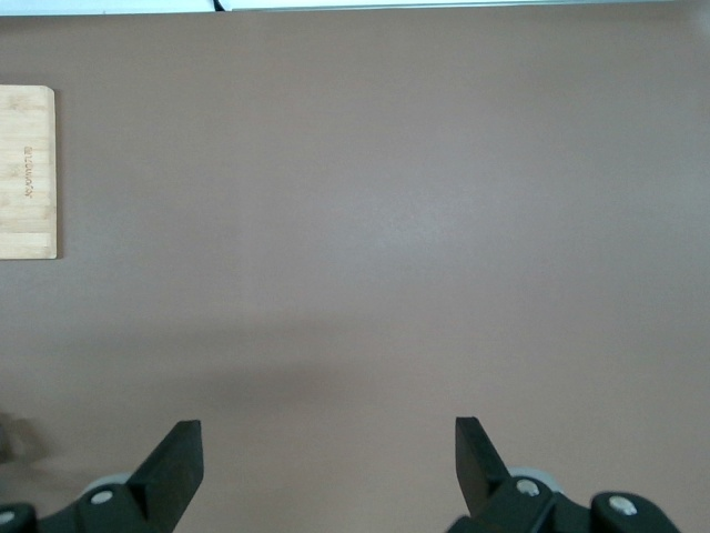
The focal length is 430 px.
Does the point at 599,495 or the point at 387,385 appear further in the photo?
the point at 387,385

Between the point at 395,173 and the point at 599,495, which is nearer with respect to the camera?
the point at 599,495

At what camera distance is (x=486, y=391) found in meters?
0.624

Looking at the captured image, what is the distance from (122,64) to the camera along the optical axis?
0.607 meters

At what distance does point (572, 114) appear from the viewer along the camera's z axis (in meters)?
0.623

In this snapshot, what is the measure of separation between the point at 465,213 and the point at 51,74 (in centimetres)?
62.2

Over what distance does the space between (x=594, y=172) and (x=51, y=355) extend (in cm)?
82.8

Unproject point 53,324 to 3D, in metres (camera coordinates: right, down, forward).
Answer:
(-0.434, 0.081, 0.607)

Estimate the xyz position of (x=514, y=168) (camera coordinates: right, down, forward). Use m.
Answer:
(0.227, -0.145, 0.622)

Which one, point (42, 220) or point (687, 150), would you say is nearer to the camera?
point (42, 220)

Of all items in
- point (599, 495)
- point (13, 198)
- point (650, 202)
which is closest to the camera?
point (599, 495)

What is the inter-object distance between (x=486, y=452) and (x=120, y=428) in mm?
643

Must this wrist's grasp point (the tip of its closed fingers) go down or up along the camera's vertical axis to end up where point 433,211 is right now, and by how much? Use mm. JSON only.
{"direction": "up", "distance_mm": 141}

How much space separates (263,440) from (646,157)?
0.695m

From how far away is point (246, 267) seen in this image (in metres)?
0.614

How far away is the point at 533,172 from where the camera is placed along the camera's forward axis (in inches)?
24.50

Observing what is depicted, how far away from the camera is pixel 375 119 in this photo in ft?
2.022

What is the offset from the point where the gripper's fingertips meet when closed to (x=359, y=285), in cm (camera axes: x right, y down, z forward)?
(1.4, -3.4, 45.5)

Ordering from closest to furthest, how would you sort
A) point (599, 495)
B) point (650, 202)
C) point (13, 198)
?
point (599, 495) → point (13, 198) → point (650, 202)

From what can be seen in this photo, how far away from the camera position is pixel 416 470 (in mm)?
623

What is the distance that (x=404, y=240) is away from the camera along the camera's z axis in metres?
0.619

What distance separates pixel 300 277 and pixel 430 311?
7.67 inches

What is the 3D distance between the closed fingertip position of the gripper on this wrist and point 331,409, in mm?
478

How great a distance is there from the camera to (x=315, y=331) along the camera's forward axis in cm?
61.7

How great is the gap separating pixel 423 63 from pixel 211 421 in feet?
1.964

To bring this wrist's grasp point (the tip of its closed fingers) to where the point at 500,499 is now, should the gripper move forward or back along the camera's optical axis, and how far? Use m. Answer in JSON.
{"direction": "back", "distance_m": 0.062}

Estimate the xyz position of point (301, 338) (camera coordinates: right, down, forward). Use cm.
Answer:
(-8.1, 10.0, 61.7)
